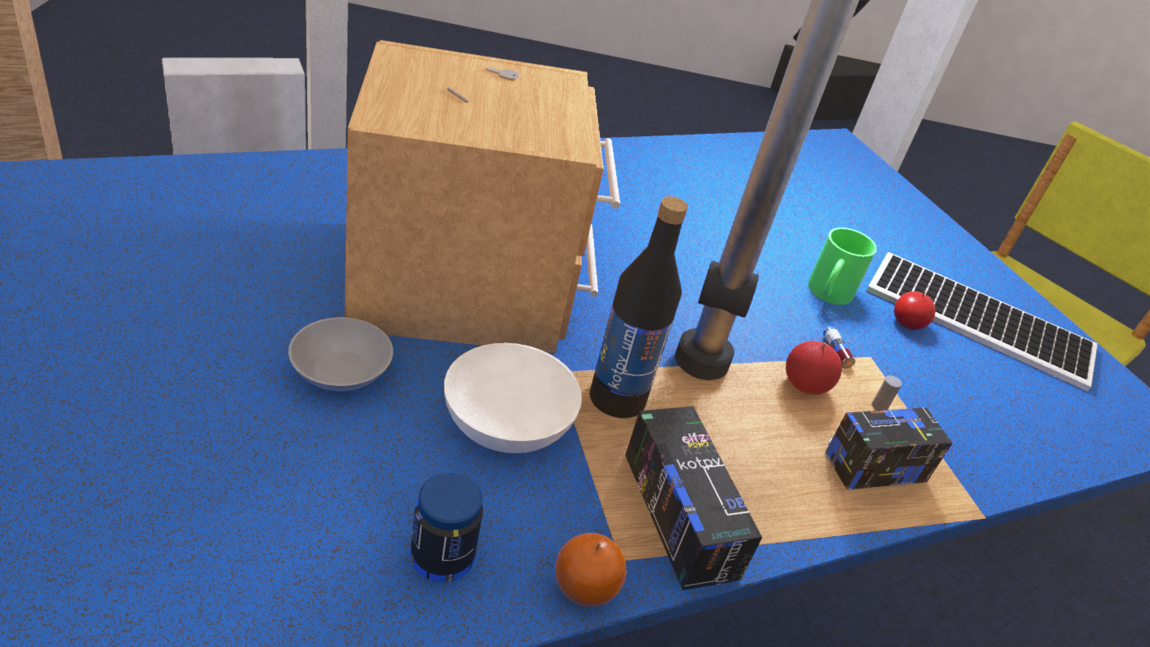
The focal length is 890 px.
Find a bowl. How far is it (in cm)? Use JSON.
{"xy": [512, 396], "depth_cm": 112.1}
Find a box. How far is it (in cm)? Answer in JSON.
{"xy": [691, 497], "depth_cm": 94.7}
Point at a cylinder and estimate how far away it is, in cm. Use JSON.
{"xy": [886, 393], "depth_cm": 121.3}
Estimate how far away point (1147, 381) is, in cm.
287.6
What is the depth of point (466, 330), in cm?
117.6
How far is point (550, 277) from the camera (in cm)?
112.5
